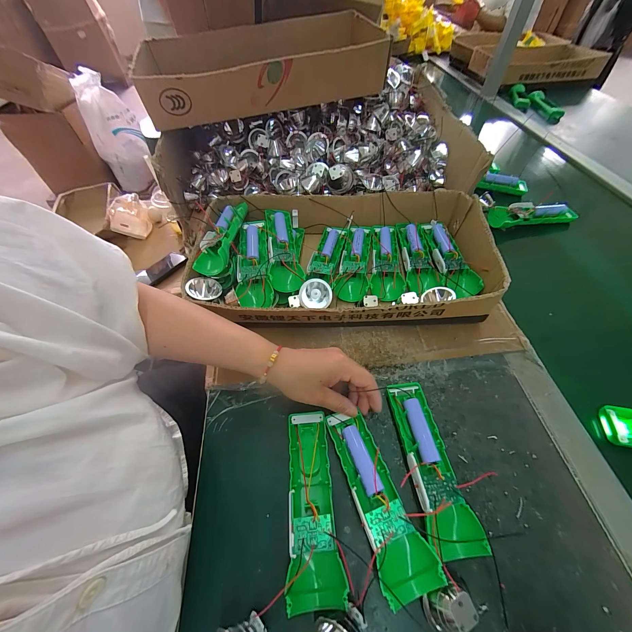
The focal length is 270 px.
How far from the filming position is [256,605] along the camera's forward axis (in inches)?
9.05

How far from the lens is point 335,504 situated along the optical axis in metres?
0.282

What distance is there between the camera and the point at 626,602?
0.216 metres

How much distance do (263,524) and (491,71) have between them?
1.166 m

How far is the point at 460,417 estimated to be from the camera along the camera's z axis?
0.316 m

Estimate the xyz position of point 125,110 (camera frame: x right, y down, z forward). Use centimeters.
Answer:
(-82.0, -88.4, 117.4)

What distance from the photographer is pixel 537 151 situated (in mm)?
1380

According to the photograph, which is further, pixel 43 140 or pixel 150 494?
pixel 43 140

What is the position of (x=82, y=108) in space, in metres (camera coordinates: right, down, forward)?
(-0.933, -0.829, 1.087)

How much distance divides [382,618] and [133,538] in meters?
0.213

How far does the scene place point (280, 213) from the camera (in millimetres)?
432

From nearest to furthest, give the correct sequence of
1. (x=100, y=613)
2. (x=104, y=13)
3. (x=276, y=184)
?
(x=100, y=613) < (x=276, y=184) < (x=104, y=13)

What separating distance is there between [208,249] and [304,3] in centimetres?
47.1

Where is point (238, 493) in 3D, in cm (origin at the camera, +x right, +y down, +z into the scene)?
(-8.2, 18.7, 28.7)

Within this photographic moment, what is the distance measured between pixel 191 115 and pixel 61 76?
1055 millimetres

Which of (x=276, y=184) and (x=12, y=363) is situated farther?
(x=276, y=184)

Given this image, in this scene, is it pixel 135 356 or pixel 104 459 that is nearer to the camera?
pixel 104 459

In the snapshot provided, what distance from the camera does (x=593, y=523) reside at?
24.7 centimetres

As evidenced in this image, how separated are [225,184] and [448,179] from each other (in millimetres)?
404

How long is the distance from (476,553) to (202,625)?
0.242 meters

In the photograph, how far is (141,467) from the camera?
20.7 cm

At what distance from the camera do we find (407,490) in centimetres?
28.5

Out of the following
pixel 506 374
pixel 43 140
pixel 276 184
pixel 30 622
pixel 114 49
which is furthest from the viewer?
pixel 114 49
